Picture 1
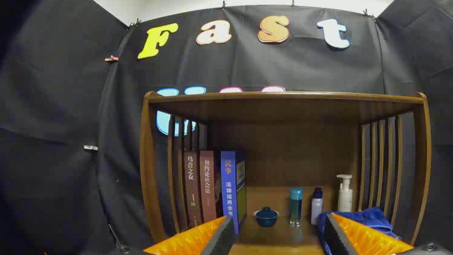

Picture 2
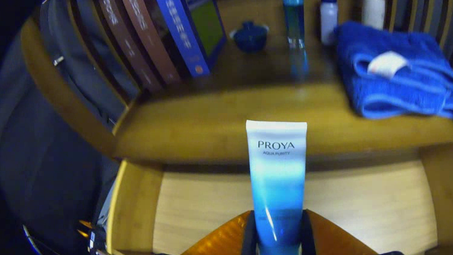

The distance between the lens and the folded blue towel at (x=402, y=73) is 15 cm.
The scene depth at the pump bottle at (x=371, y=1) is 20 cm.
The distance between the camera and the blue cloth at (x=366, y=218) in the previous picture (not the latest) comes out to 34 cm.
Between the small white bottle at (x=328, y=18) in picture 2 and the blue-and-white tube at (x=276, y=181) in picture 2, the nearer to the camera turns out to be the blue-and-white tube.
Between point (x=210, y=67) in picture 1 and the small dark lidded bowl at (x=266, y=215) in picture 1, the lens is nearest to the small dark lidded bowl at (x=266, y=215) in picture 1.
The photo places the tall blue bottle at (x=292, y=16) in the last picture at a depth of 28 cm.
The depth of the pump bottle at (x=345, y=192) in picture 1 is 46 cm.
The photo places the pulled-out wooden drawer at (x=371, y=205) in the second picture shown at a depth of 21 cm.
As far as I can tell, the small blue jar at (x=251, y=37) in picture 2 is 32 cm from the camera.
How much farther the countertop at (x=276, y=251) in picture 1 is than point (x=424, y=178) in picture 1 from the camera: 15 cm.
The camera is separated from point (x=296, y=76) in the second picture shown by 28 cm.
